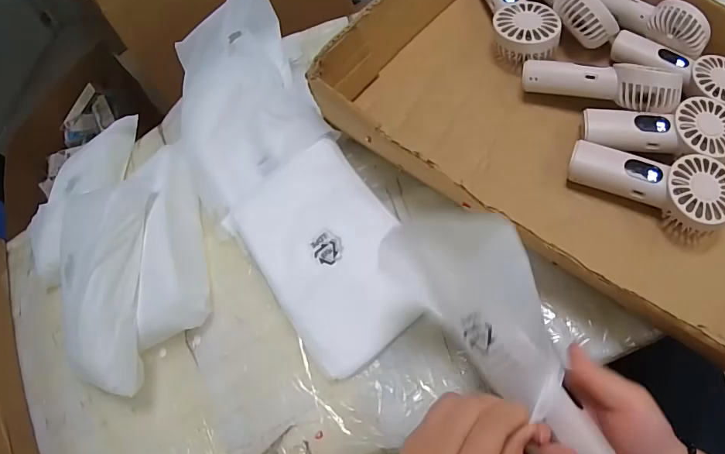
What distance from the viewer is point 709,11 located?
331mm

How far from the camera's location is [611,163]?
0.328 metres

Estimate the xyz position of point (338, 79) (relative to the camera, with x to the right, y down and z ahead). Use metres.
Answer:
(-0.027, -0.133, 0.420)

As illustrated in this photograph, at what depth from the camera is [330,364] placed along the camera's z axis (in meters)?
0.360

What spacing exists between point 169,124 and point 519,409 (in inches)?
19.32

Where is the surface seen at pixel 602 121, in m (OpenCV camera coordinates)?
(0.192, -0.091, 0.348)

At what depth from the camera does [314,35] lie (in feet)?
1.672

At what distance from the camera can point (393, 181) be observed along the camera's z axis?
40.7 cm

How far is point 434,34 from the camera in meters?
0.450

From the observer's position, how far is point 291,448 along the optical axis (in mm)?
345

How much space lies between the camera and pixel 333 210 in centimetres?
40.2

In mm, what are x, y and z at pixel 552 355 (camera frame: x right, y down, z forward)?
(116, 80, 270)

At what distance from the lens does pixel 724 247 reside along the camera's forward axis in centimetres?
30.4
